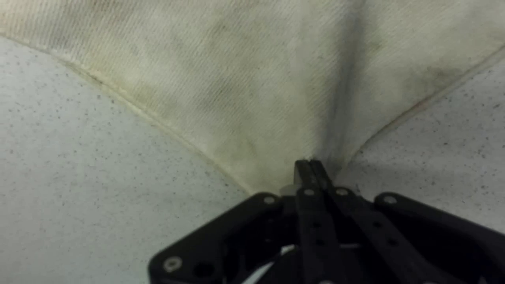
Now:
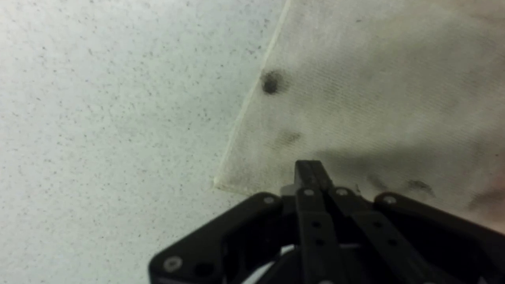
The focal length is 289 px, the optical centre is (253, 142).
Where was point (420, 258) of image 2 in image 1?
on the gripper
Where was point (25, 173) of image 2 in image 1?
out of view
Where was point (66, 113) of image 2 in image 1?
out of view
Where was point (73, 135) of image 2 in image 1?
out of view
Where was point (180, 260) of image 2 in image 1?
on the gripper
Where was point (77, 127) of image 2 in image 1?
out of view
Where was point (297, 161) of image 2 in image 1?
on the gripper
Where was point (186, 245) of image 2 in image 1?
on the gripper
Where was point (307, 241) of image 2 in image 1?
on the gripper
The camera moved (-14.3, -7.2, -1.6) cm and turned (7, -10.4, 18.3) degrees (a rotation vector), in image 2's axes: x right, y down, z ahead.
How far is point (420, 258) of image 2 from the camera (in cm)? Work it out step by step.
Same point in image 1: it moves with the camera, so can't triangulate
Depth ≈ 8.0 cm
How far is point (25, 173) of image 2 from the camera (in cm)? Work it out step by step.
Same point in image 1: out of view, so can't triangulate
Depth ≈ 22.9 cm
